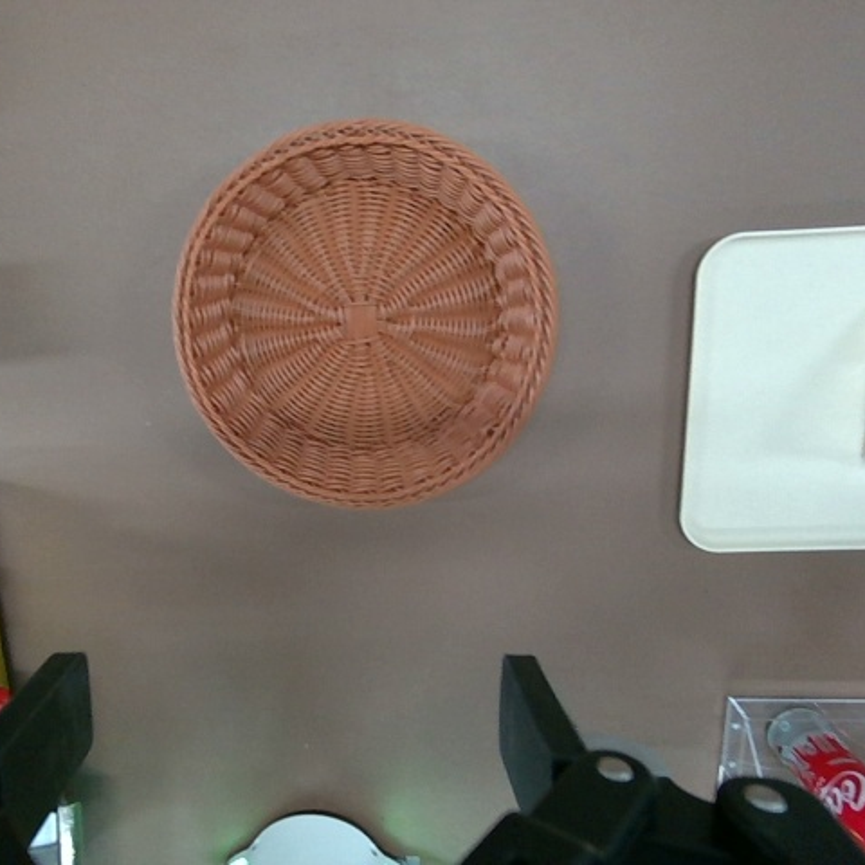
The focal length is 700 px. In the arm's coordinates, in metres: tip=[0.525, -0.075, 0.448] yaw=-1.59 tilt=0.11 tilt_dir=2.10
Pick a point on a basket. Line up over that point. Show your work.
Basket: at (366, 318)
Where the gripper would land: (385, 388)
Offset right in the picture ≈ -0.015 m
Offset up in the picture ≈ 0.058 m
Picture right, in the arm's axes = (cos(yaw), sin(yaw)) = (cos(-1.59), sin(-1.59)) = (-0.019, -1.000)
Picture up, in the arm's axes = (-sin(yaw), cos(yaw)) = (1.000, -0.019)
Move = offset right × picture right + offset up × picture up = -0.015 × (-0.019, -1.000) + 0.058 × (1.000, -0.019) = (0.058, 0.014) m
Target = tip + move = (0.525, -0.075) + (0.058, 0.014) = (0.583, -0.061) m
Distance to move = √(0.058² + 0.014²) = 0.060 m
Lined up already (within 0.02 m)? 0.060 ≥ 0.02, so no
